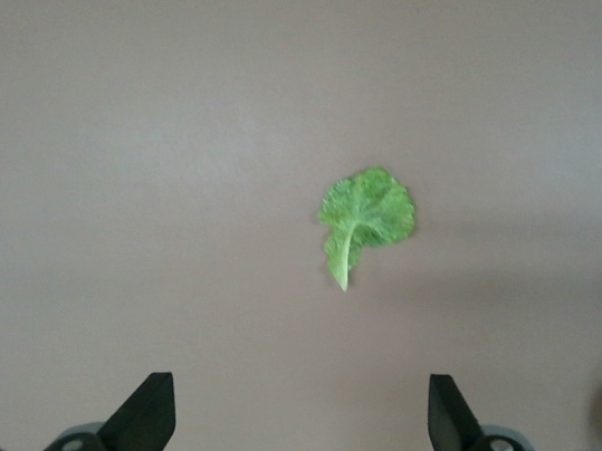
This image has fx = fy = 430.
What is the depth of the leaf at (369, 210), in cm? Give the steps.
Real size ≈ 14.1 cm
Edges: (324, 249), (400, 184)
Size in pixels = √((400 - 324)² + (249 - 184)²) = 100 px
Distance = focal length × real size / size in pixels = 430 × 14.1 / 100 = 60.6 cm
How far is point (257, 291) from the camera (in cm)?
63.7
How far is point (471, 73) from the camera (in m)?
0.584
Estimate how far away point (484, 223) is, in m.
0.608
